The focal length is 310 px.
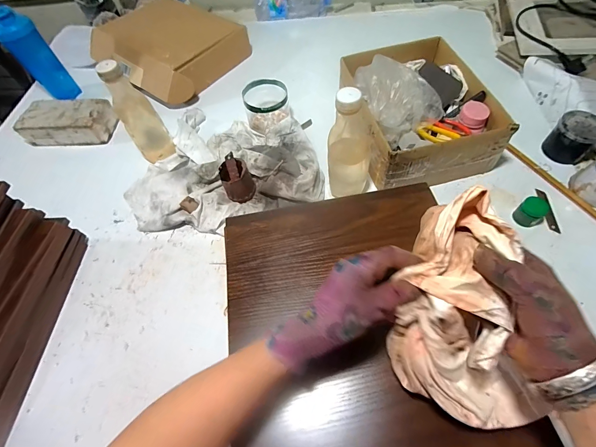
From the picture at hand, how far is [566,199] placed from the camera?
0.593m

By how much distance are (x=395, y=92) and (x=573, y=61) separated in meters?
0.533

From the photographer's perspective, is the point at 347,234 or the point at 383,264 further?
the point at 347,234

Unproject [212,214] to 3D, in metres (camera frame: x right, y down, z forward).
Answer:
(-0.170, -0.018, 0.626)

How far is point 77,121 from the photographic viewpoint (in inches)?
29.67

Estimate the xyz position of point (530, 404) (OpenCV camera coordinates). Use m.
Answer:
(0.247, 0.192, 0.325)

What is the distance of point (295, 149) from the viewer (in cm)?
71.0

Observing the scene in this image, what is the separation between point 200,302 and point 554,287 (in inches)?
19.64

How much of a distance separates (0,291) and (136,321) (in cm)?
18.8

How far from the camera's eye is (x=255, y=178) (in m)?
0.675

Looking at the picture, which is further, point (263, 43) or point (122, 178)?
point (263, 43)

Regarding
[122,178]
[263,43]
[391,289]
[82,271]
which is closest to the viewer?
[391,289]

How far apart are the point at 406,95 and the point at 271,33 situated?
2.163ft

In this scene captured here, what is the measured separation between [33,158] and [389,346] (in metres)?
0.972

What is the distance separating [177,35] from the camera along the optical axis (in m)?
1.087

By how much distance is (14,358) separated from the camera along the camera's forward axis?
486mm

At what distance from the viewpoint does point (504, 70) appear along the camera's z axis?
2.698 feet

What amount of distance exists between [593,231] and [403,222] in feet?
1.271

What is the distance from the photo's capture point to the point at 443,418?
346mm

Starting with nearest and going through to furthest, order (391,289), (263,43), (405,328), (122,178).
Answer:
(391,289) < (405,328) < (122,178) < (263,43)

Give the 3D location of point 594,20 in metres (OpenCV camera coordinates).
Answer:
(0.816, -0.556, 0.807)

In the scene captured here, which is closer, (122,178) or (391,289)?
(391,289)

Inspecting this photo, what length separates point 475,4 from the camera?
1025 millimetres
